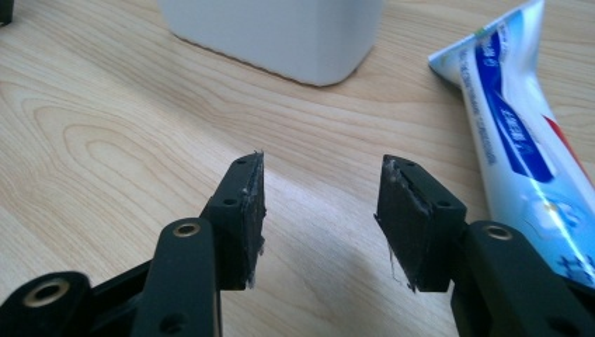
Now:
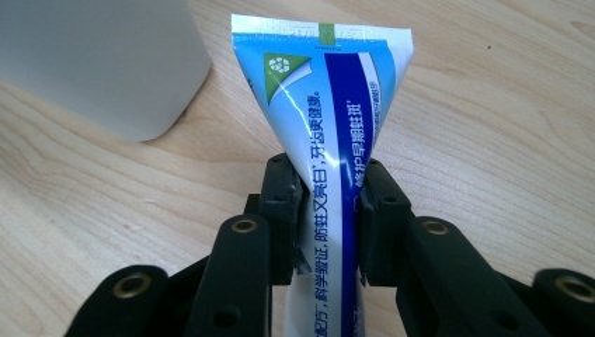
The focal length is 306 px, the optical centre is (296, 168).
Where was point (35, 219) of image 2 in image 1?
[219, 146]
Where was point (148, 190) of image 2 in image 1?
[331, 123]
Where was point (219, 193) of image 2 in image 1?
[404, 124]
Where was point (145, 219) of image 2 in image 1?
[333, 145]
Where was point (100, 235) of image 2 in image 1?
[288, 158]
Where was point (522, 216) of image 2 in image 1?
out of view
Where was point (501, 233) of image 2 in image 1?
out of view
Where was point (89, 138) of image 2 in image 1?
[267, 88]
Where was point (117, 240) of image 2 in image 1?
[306, 162]
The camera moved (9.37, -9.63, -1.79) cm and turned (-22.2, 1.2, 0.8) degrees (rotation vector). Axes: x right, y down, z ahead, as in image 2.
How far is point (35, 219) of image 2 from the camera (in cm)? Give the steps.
Match in image 1: (219, 146)
Lens distortion: small
Corrected for the turn = (219, 146) rotated by (22.2, -1.2, -0.8) degrees = (202, 17)
Disparity in y = 17 - 219 = -202 px
Pixels from centre = 17 - 168 = -151 px
Depth = (focal length · move down - pixels from centre · move ahead) / disparity = (306 · (-9.63) - (-151) · (-1.79)) / (-202) = (-2946.78 - 270.29) / (-202) = -3217.07 / (-202) = 15.9 cm
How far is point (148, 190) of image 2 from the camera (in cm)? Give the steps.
Match in image 1: (331, 123)
Lens distortion: small
Corrected for the turn = (331, 123) rotated by (22.2, -1.2, -0.8) degrees = (328, -13)
Disparity in y = -13 - 190 = -203 px
Pixels from centre = -13 - 168 = -181 px
Depth = (focal length · move down - pixels from centre · move ahead) / disparity = (306 · (-9.63) - (-181) · (-1.79)) / (-203) = (-2946.78 - 323.99) / (-203) = -3270.77 / (-203) = 16.1 cm
